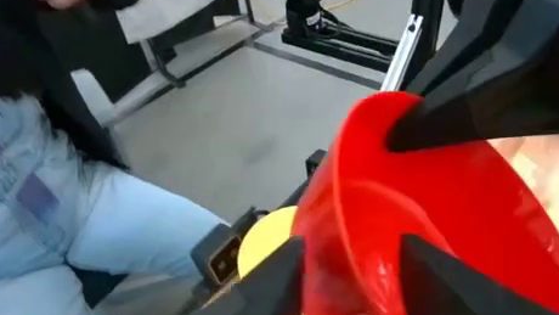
camera to the bowl at pixel column 453, row 242 distance pls
a: 50 cm
b: 18 cm
c: 10 cm
d: 30 cm

b

Let me know the depth of point column 10, row 228.
a: 32 cm
b: 15 cm
c: 67 cm
d: 7 cm

c

what is the distance from camera to point column 209, row 54 minus the distance to point column 558, row 3
a: 1107 cm
b: 235 cm
c: 510 cm

b

am i right that point column 150, row 32 is further from camera than point column 345, row 288
a: Yes
b: No

a

Distance of point column 464, row 127 from the lens?
a: 21 cm
b: 15 cm
c: 11 cm
d: 7 cm

b

What's the camera depth reading for point column 179, row 259?
a: 129 cm
b: 55 cm
c: 84 cm

c

